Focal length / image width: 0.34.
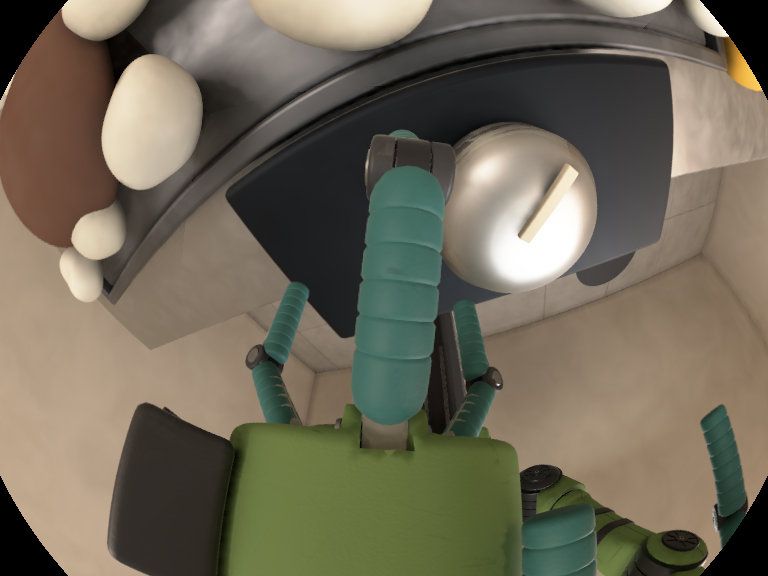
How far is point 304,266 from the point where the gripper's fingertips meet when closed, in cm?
8.7

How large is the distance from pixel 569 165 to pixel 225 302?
44.2 centimetres

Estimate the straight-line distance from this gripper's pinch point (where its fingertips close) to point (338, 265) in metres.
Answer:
0.069

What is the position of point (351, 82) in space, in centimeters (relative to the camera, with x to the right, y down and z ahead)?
(-2.2, -14.0, 13.6)

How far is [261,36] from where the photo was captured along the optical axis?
11.5cm

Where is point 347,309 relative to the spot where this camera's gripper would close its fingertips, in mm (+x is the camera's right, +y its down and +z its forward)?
(-33, 34, 92)

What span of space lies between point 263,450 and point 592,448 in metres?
1.635

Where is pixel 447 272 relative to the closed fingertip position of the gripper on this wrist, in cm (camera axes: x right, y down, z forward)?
(4.7, 0.3, 6.1)

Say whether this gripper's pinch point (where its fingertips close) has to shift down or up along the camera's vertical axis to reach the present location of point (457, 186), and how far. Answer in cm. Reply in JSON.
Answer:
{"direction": "up", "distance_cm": 3.4}

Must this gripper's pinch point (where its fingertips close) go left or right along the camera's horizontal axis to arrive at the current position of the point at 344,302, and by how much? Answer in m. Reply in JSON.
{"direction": "left", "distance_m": 0.035}

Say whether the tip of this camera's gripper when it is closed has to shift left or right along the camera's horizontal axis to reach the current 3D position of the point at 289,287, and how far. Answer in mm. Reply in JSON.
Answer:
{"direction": "left", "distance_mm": 56}

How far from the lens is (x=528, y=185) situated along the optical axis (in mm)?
101

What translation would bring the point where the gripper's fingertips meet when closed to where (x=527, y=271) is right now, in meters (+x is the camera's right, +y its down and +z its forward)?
(0.082, 0.005, 0.004)

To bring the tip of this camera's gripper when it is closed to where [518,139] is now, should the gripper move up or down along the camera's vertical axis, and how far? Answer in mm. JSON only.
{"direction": "up", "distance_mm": 55}

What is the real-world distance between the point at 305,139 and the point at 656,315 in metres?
2.190

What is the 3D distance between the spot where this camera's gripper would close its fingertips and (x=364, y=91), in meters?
0.122

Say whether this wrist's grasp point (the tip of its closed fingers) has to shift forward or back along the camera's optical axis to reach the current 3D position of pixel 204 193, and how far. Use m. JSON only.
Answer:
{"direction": "forward", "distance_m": 0.060}

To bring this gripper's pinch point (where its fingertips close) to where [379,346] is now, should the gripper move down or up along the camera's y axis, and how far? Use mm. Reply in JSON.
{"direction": "down", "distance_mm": 24}

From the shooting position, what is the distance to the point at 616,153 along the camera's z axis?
11.0cm

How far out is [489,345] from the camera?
5.383ft
